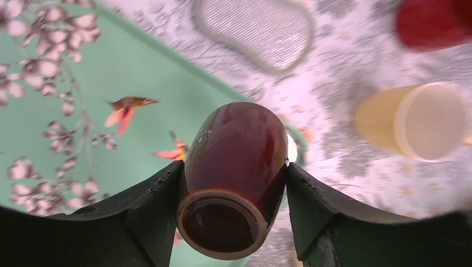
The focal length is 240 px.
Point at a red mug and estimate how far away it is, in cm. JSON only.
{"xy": [433, 20], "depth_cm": 26.5}
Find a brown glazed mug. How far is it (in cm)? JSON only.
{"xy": [231, 179], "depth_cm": 11.2}
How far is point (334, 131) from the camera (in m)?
0.334
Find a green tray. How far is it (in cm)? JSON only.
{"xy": [128, 67], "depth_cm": 29.7}
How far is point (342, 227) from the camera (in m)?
0.067
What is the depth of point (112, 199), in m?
0.088
